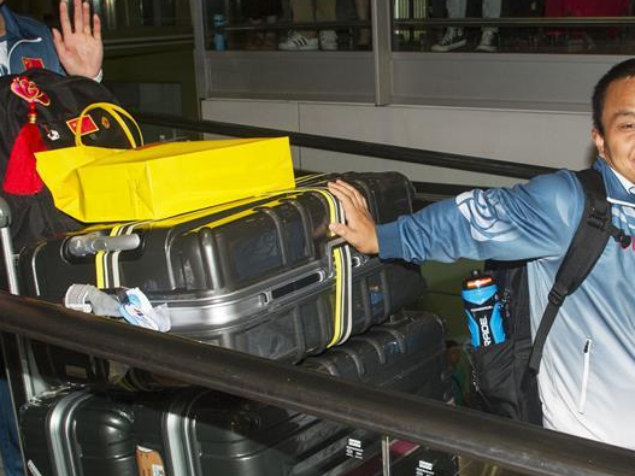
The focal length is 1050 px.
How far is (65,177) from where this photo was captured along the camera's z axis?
2.55m

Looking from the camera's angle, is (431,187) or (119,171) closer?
(119,171)

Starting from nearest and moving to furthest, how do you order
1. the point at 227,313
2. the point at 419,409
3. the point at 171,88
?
the point at 419,409, the point at 227,313, the point at 171,88

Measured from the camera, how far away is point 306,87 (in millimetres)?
7719

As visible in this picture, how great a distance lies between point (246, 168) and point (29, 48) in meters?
0.81

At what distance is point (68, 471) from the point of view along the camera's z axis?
8.49ft

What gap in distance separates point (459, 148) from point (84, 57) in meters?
4.14

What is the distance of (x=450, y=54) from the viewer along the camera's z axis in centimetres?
696

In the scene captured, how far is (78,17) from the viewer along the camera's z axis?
3.08 meters

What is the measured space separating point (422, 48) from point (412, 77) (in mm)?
275

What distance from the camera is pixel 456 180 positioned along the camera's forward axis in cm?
663

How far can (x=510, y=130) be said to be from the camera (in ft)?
21.5

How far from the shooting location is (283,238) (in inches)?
94.1

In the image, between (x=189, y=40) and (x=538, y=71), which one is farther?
(x=189, y=40)

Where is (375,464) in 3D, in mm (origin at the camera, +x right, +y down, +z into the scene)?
(116, 455, 2114)

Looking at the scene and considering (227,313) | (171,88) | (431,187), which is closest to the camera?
(227,313)

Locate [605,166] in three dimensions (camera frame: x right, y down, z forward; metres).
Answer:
(0.64, -0.16, 2.37)

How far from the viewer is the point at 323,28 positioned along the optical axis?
770 cm

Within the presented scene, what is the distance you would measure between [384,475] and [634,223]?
78 cm

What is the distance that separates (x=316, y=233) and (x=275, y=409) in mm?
435

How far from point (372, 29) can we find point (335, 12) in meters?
0.58

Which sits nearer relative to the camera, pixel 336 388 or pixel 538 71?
pixel 336 388

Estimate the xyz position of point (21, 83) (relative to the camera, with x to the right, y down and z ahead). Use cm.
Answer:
(-74, -39, 263)
